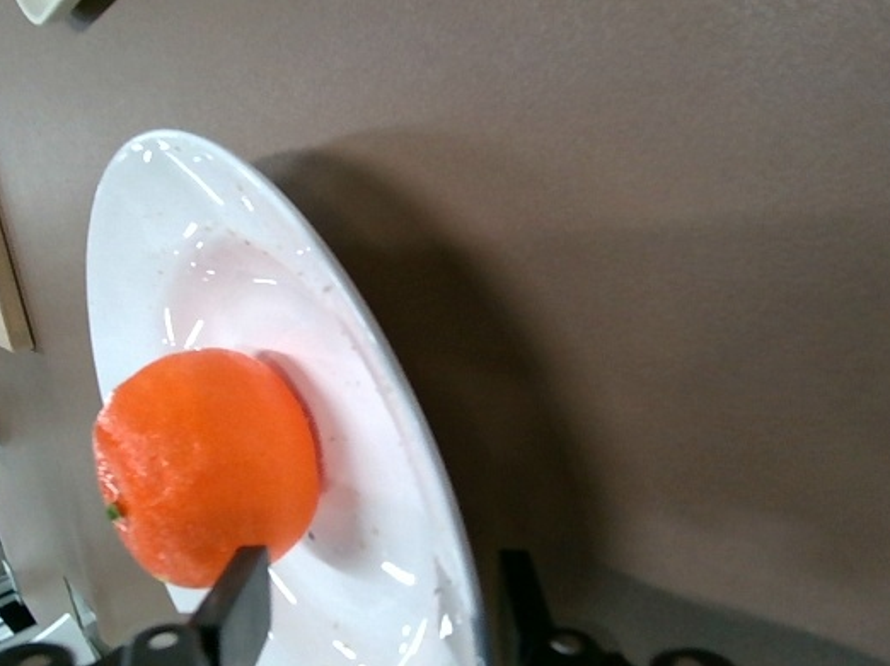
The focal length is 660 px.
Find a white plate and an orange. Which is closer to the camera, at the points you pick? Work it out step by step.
White plate: pixel (203, 256), depth ≈ 22.0 cm
Orange: pixel (207, 452), depth ≈ 18.3 cm
Compare the depths: 18.3 < 22.0
Closer to the camera: orange
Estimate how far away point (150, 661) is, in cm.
10.9
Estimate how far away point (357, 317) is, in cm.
13.0
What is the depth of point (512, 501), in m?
0.17
